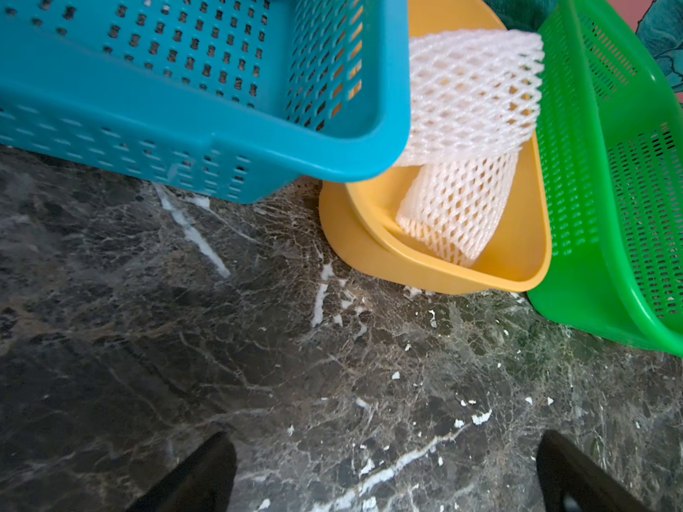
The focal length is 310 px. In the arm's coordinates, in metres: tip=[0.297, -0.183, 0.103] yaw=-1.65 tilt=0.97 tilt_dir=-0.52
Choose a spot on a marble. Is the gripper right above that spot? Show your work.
Marble: at (157, 318)
Spot straight below the gripper: (295, 428)
Gap right in the image ≈ -0.071 m
Gap up in the image ≈ 0.048 m
Image right, in the arm's axes = (cos(yaw), sin(yaw)) = (cos(-1.65), sin(-1.65)) = (-0.079, -0.997)
Image up, in the arm's axes = (-sin(yaw), cos(yaw)) = (0.997, -0.079)
Move = gap right × image right + gap up × image up = -0.071 × (-0.079, -0.997) + 0.048 × (0.997, -0.079) = (0.053, 0.067) m
New position = tip + move = (0.297, -0.183) + (0.053, 0.067) = (0.350, -0.116) m
Distance to move = √(0.053² + 0.067²) = 0.085 m
Lined up (within 0.02 m)? 0.085 ≥ 0.02, so no
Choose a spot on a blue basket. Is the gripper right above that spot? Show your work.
Blue basket: at (212, 97)
Spot straight below the gripper: (295, 428)
Gap right in the image ≈ -0.062 m
Gap up in the image ≈ 0.080 m
Image right, in the arm's axes = (cos(yaw), sin(yaw)) = (cos(-1.65), sin(-1.65)) = (-0.079, -0.997)
Image up, in the arm's axes = (-sin(yaw), cos(yaw)) = (0.997, -0.079)
Move = gap right × image right + gap up × image up = -0.062 × (-0.079, -0.997) + 0.080 × (0.997, -0.079) = (0.085, 0.055) m
New position = tip + move = (0.297, -0.183) + (0.085, 0.055) = (0.382, -0.128) m
Distance to move = √(0.085² + 0.055²) = 0.101 m
Lined up (within 0.02 m)? 0.101 ≥ 0.02, so no
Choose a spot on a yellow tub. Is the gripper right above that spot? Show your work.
Yellow tub: at (358, 207)
Spot straight below the gripper: (295, 428)
Gap right in the image ≈ -0.001 m
Gap up in the image ≈ 0.089 m
Image right, in the arm's axes = (cos(yaw), sin(yaw)) = (cos(-1.65), sin(-1.65)) = (-0.079, -0.997)
Image up, in the arm's axes = (-sin(yaw), cos(yaw)) = (0.997, -0.079)
Move = gap right × image right + gap up × image up = -0.001 × (-0.079, -0.997) + 0.089 × (0.997, -0.079) = (0.089, -0.006) m
New position = tip + move = (0.297, -0.183) + (0.089, -0.006) = (0.386, -0.189) m
Distance to move = √(0.089² + (-0.006)²) = 0.089 m
Lined up (within 0.02 m)? 0.089 ≥ 0.02, so no
